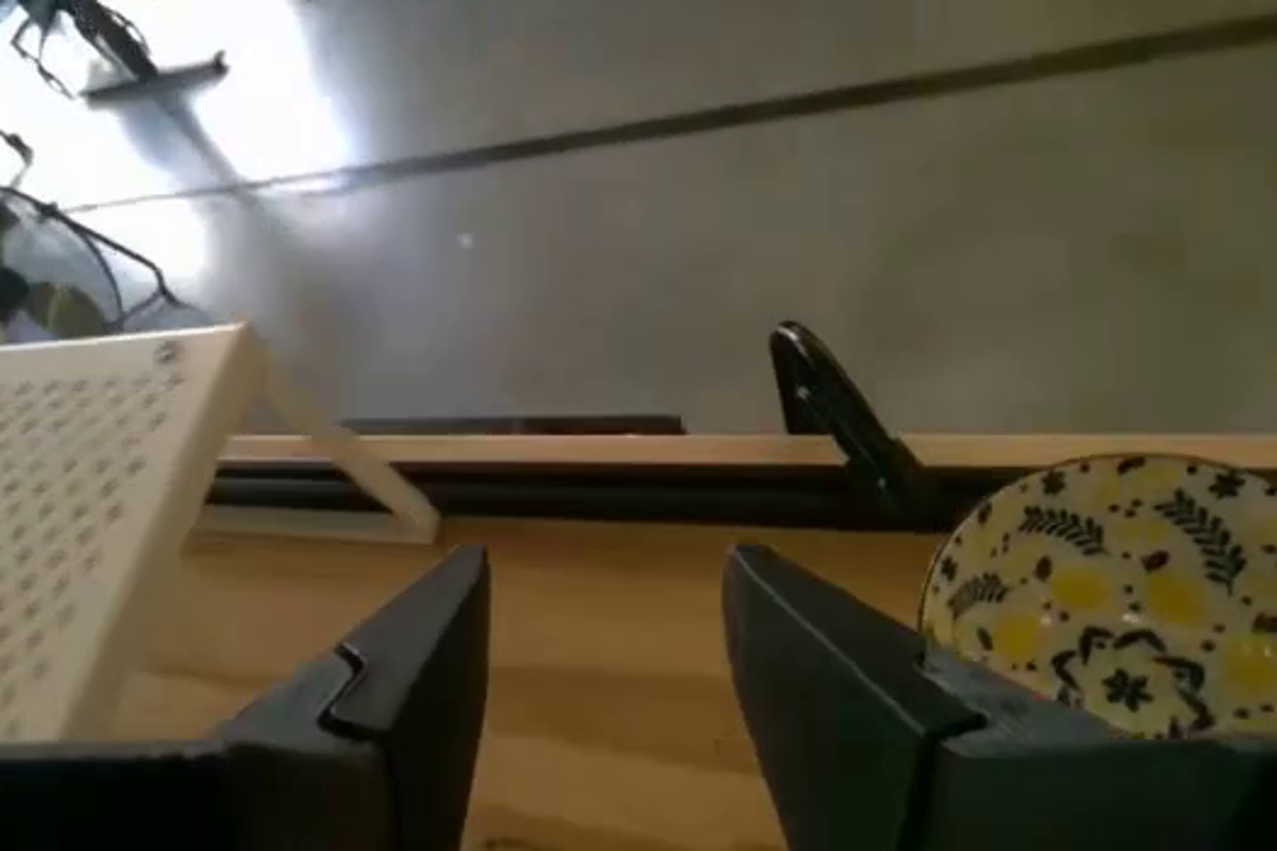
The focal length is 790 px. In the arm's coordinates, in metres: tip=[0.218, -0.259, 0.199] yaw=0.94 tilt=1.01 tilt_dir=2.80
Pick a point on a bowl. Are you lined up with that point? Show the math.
Bowl: at (1117, 572)
Spot straight below the gripper: (714, 684)
Error right in the picture ≈ 0.105 m
Error up in the picture ≈ 0.059 m
Picture right, in the arm's axes = (cos(yaw), sin(yaw)) = (cos(0.94), sin(0.94)) = (0.590, 0.808)
Picture up, in the arm's axes = (-sin(yaw), cos(yaw)) = (-0.808, 0.590)
Move = error right × picture right + error up × picture up = 0.105 × (0.590, 0.808) + 0.059 × (-0.808, 0.590) = (0.014, 0.120) m
New position = tip + move = (0.218, -0.259) + (0.014, 0.120) = (0.232, -0.139) m
Distance to move = √(0.014² + 0.120²) = 0.121 m
Lined up (within 0.02 m)? 0.121 ≥ 0.02, so no
